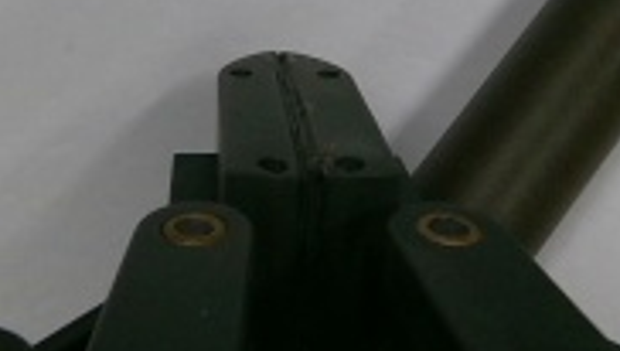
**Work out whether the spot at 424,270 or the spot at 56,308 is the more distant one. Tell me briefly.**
Looks like the spot at 56,308.

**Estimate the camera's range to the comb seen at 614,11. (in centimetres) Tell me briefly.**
Its depth is about 10.3 centimeters.

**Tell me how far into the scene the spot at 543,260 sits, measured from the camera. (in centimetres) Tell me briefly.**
Approximately 11.4 centimeters.

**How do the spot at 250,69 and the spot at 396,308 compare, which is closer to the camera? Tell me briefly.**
The spot at 396,308 is nearer.

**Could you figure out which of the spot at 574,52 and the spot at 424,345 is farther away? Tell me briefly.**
The spot at 574,52 is farther.

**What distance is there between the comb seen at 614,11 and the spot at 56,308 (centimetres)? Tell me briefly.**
It's about 8.9 centimeters.

